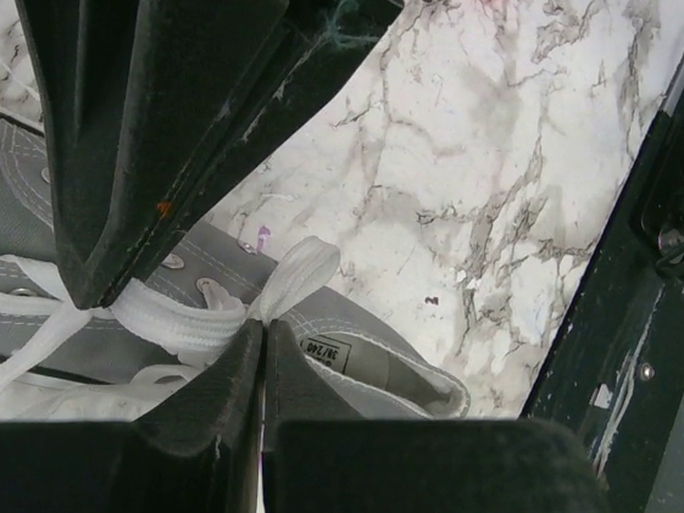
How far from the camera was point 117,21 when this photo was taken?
0.087 metres

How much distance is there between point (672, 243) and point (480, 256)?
0.597 ft

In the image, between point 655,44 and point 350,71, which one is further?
point 655,44

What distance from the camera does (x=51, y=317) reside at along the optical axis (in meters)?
0.165

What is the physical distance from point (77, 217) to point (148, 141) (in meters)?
0.034

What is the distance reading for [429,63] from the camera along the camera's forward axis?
0.322 metres

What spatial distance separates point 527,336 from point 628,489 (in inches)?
5.26

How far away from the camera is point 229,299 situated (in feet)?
0.576

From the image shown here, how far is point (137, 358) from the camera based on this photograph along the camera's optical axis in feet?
0.609

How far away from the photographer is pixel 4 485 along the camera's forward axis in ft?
0.095

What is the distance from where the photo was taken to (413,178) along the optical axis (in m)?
0.307

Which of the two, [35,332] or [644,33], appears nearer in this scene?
[35,332]

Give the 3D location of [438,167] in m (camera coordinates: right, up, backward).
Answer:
(0.055, 0.052, -0.317)

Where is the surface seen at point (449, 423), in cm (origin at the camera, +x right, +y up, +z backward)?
(0.7, -1.1, -3.5)

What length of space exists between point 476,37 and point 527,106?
5.7 cm

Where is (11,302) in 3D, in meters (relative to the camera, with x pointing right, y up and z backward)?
(-0.107, -0.015, -0.160)

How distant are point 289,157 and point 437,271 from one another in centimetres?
10.7

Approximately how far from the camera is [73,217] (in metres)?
0.106

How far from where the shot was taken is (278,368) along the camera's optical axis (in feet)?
0.334

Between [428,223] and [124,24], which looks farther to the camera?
[428,223]

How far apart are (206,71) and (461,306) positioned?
259mm

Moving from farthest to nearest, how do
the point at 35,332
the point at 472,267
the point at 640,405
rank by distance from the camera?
the point at 640,405 > the point at 472,267 > the point at 35,332

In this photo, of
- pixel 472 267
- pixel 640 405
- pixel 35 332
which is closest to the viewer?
pixel 35 332
